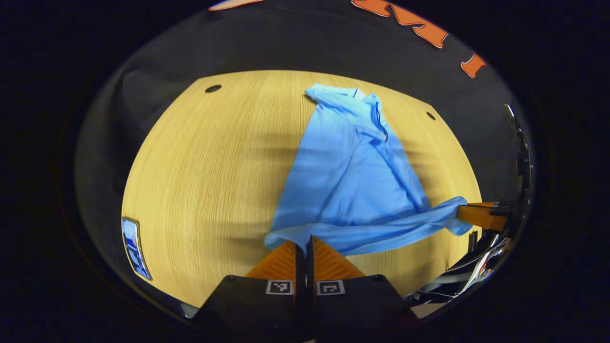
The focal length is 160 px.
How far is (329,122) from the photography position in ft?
1.031

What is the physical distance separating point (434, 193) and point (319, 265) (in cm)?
32.7

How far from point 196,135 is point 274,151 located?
7.95 inches

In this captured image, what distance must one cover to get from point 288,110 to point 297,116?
0.033 metres

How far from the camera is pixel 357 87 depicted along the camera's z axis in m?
0.427

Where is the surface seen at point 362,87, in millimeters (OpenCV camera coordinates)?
(204, -350, 431)

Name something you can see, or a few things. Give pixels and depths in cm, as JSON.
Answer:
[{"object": "wooden desk", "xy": [205, 181], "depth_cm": 22.1}, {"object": "light blue shirt", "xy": [348, 171], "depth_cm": 25.0}]

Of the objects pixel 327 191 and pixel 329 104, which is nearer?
pixel 327 191

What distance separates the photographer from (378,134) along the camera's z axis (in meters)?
0.298

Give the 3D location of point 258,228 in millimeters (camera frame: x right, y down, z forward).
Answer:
(-66, 86, 196)

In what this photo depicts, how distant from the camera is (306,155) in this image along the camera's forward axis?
265mm

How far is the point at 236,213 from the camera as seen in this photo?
20.3 centimetres

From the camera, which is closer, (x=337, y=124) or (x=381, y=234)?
(x=381, y=234)

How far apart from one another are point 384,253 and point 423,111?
2.055ft

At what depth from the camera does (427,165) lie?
0.958ft

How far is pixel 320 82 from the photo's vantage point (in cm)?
42.3

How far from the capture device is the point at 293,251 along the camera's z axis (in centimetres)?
11.4

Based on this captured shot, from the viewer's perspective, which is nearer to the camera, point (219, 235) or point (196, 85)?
point (219, 235)
